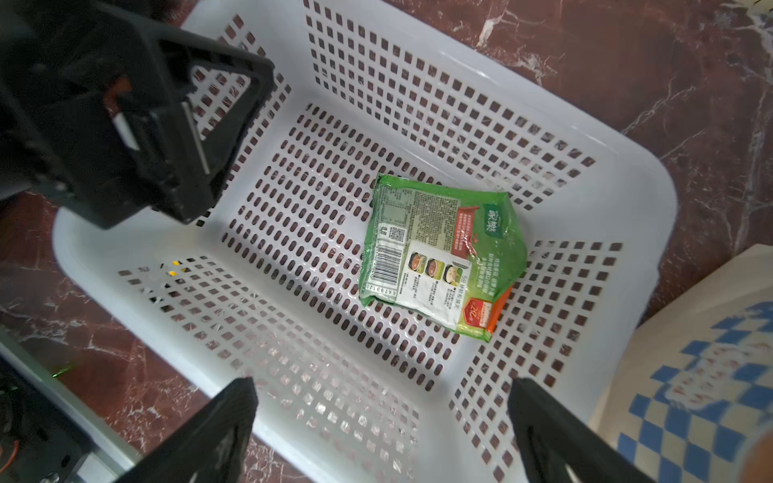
In reality, the packet is 0.147 m wide.
